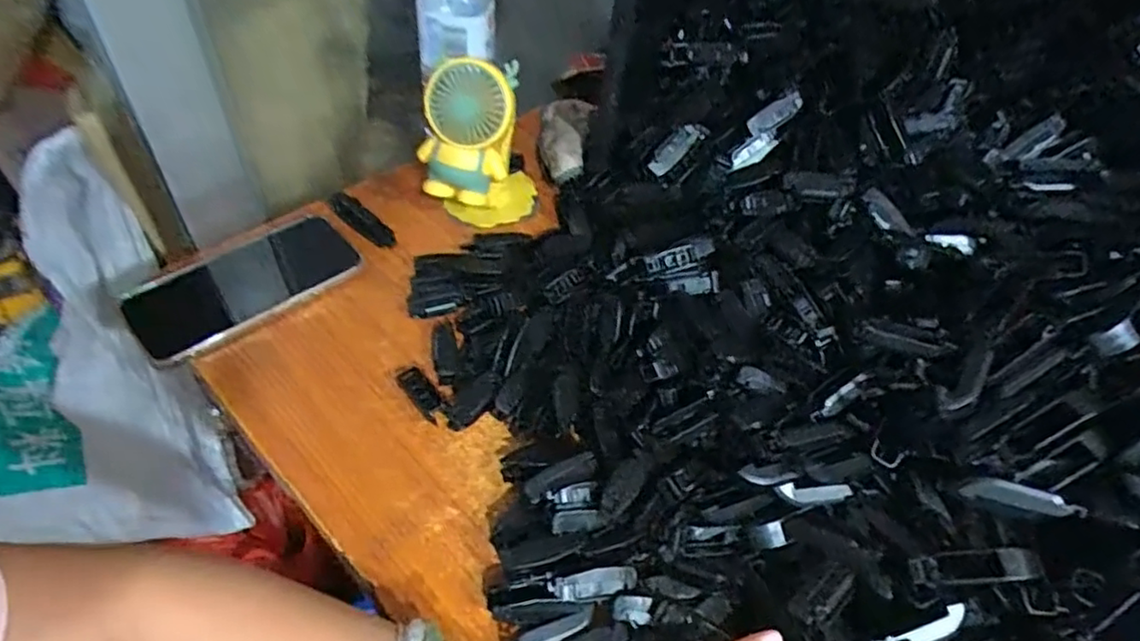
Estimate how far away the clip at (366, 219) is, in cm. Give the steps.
Edge pixels: (332, 194), (392, 247)
Real size ≈ 7.0 cm
Size in the image = √((392 - 332)² + (247 - 194)²) = 80 px
Focal length ≈ 640 px
Distance = focal length · real size / size in the image = 640 · 7.0 / 80 = 56.0 cm
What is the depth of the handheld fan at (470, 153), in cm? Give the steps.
Edge pixels: (456, 57), (486, 229)
Real size ≈ 14.7 cm
Size in the image = √((486 - 456)² + (229 - 57)²) = 175 px
Distance = focal length · real size / size in the image = 640 · 14.7 / 175 = 53.8 cm
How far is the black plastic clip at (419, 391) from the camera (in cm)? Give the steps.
Edge pixels: (397, 371), (437, 421)
Real size ≈ 4.5 cm
Size in the image = √((437 - 397)² + (421 - 371)²) = 64 px
Distance = focal length · real size / size in the image = 640 · 4.5 / 64 = 45.0 cm
